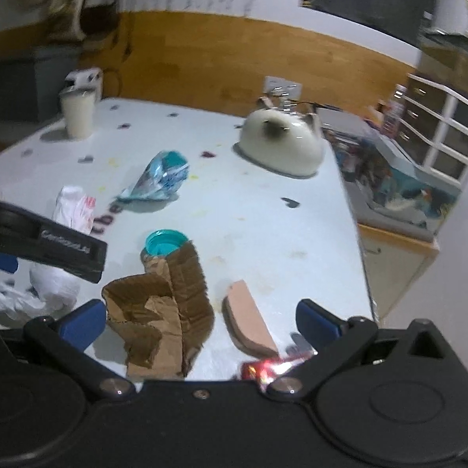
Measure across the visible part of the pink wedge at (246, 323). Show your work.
Actual size ≈ 2.9 cm
Edge pixels: (233, 330), (261, 316)
Size in the image = sqrt((261 - 233)^2 + (330 - 316)^2) = 31 px
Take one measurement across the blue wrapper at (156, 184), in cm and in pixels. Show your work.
Actual size ≈ 5.7 cm
Edge pixels: (143, 171), (172, 198)
Size in the image = sqrt((172 - 143)^2 + (198 - 171)^2) = 40 px
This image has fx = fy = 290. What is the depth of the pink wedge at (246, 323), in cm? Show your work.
Distance from the camera = focal length * actual size / size in the image = 290 * 2.9 / 31 = 27.1 cm
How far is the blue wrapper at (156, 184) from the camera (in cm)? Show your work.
Distance from the camera = focal length * actual size / size in the image = 290 * 5.7 / 40 = 41.3 cm
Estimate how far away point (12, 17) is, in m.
1.229
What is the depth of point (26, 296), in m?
0.235
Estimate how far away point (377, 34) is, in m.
0.948
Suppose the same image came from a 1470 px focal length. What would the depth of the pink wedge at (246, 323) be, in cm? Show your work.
Distance from the camera = focal length * actual size / size in the image = 1470 * 2.9 / 31 = 137.5 cm
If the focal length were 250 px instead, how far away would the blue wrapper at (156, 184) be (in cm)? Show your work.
Distance from the camera = focal length * actual size / size in the image = 250 * 5.7 / 40 = 35.6 cm
